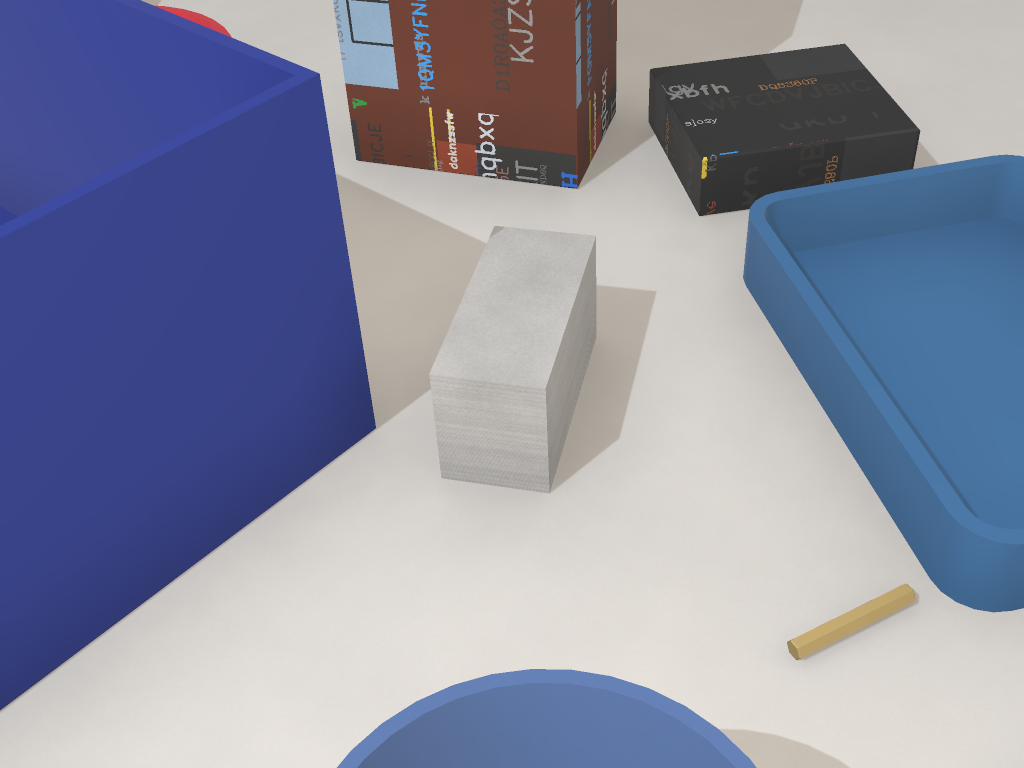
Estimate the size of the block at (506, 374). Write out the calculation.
Actual size ≈ 8.3 cm
Edges: (474, 482), (549, 231)
Apparent size = sqrt((549 - 474)^2 + (482 - 231)^2) = 262 px
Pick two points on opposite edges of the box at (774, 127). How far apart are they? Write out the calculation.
Actual size ≈ 9.1 cm
Edges: (661, 144), (902, 110)
Apparent size = sqrt((902 - 661)^2 + (144 - 110)^2) = 243 px
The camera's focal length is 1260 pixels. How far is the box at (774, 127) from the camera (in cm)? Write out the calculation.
Distance from the camera = focal length * actual size / apparent size = 1260 * 9.1 / 243 = 47.2 cm
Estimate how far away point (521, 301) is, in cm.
36.8
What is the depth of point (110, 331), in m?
0.294
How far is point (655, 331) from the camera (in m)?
0.419
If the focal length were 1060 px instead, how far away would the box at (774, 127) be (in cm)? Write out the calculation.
Distance from the camera = focal length * actual size / apparent size = 1060 * 9.1 / 243 = 39.7 cm
